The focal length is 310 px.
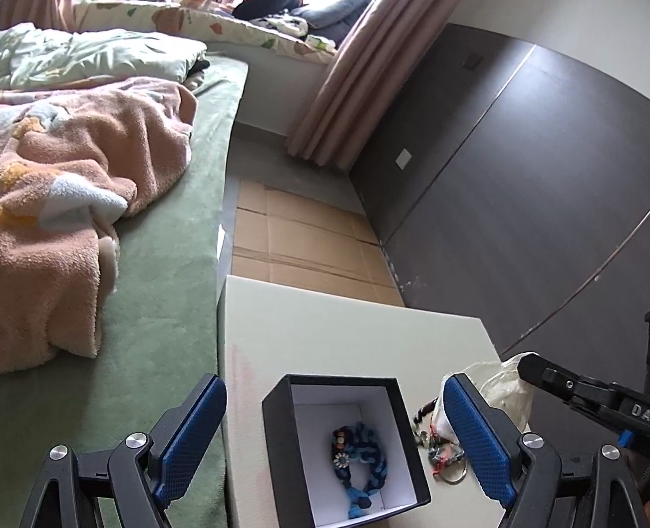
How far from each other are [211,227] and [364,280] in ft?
2.935

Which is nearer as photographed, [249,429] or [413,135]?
[249,429]

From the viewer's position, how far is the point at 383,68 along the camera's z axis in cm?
134.8

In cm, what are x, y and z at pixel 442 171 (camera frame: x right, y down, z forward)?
(47.9, -39.2, 117.1)

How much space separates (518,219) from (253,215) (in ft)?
3.147

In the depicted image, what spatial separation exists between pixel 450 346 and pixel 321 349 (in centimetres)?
21.7

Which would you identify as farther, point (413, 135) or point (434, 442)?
point (413, 135)

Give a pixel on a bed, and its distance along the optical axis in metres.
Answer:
(171, 225), 0.332 metres

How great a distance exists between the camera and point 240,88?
35.97 inches

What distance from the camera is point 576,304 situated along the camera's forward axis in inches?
23.42

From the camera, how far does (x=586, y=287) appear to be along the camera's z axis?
1.897 ft

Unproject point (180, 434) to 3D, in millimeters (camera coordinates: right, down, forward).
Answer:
(-42, 48, 71)

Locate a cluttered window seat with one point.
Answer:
(211, 20)

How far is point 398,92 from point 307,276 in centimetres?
125.8

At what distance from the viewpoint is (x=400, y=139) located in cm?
147.5

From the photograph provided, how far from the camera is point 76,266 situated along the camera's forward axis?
0.167 metres

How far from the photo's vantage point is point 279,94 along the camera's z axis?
149.5 centimetres

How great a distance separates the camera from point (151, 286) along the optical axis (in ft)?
0.866

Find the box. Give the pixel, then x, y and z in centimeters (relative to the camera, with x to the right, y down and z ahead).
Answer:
(281, 449), at (-3.1, 12.9, 18.5)

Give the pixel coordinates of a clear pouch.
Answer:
(505, 390)

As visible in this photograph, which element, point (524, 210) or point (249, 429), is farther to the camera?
point (524, 210)
